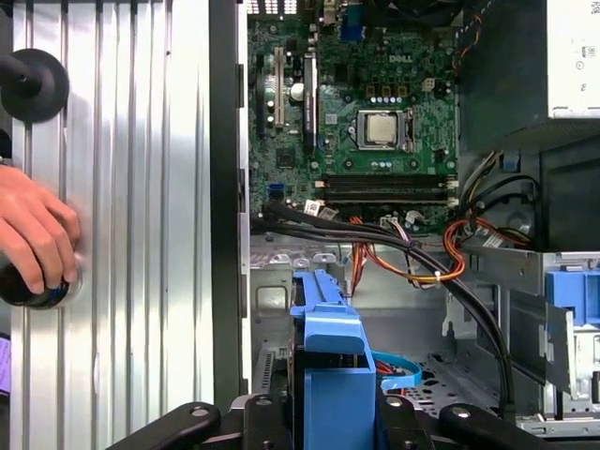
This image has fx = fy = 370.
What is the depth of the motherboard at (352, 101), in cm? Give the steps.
Real span ≈ 21.1 cm
Edge pixels: (352, 22), (352, 215)
Apparent span = 215 − 22 = 193 px
Depth = focal length × real span / apparent span = 370 × 21.1 / 193 = 40.5 cm
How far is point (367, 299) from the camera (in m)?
0.44
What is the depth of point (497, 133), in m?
0.36
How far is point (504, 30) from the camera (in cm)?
34.0
